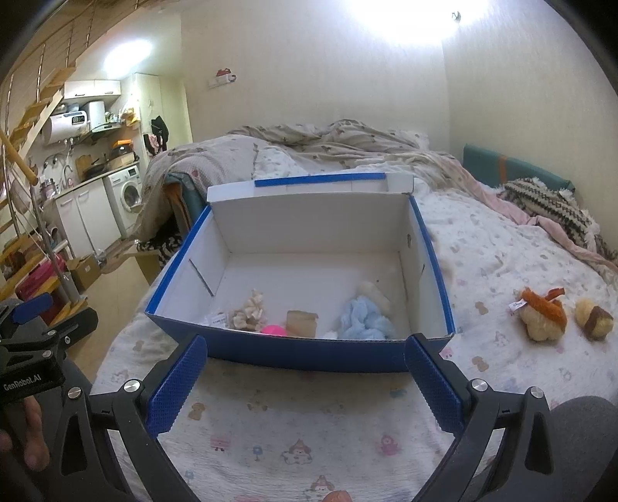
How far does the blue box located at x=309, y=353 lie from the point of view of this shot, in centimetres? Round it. The depth is 23 cm.
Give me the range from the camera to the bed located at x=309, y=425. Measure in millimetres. About 221 mm.
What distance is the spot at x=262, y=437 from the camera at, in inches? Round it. The spot at x=262, y=437 sits about 8 in away.
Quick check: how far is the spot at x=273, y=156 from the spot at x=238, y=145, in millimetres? approx 192 mm
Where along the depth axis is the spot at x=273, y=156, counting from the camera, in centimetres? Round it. Roughly 110 cm from the viewpoint.
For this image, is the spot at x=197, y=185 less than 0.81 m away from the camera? Yes.
